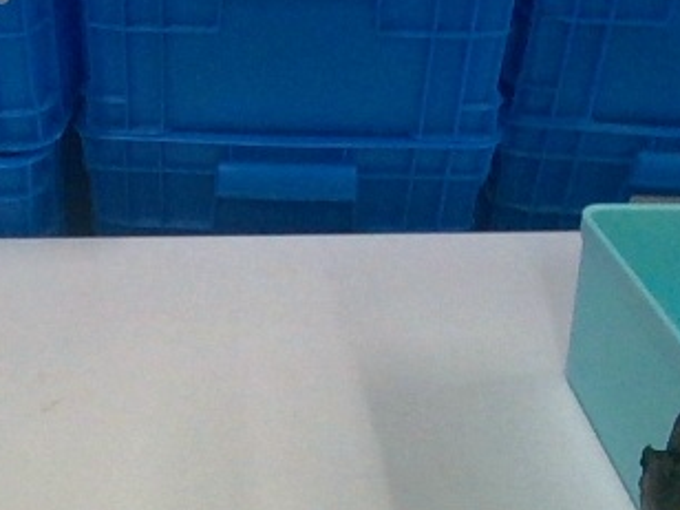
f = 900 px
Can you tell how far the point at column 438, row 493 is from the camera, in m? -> ~0.437 metres.
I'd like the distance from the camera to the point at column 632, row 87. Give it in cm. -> ~70.0 centimetres.
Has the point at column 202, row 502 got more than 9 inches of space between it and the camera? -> Yes.
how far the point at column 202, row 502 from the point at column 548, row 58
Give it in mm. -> ~434 millimetres.
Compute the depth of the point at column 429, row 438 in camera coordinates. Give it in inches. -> ~18.5 inches.
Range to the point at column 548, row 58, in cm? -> ~68.6 centimetres.
